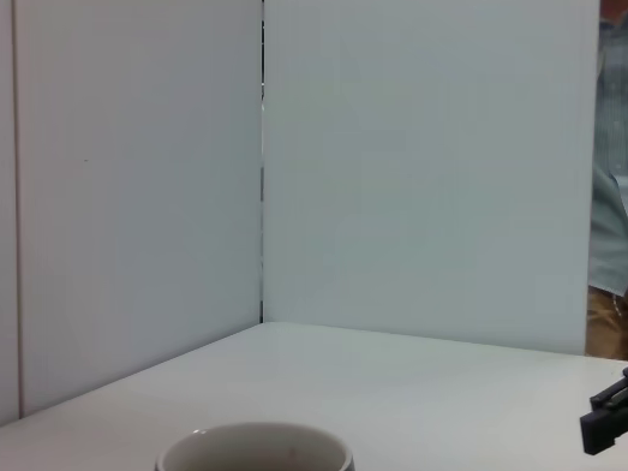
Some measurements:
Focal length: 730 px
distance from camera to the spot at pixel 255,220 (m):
0.935
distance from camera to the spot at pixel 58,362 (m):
0.638
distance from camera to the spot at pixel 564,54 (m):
0.815
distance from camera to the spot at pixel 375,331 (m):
0.922
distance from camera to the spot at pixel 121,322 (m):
0.712
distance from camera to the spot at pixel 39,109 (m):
0.601
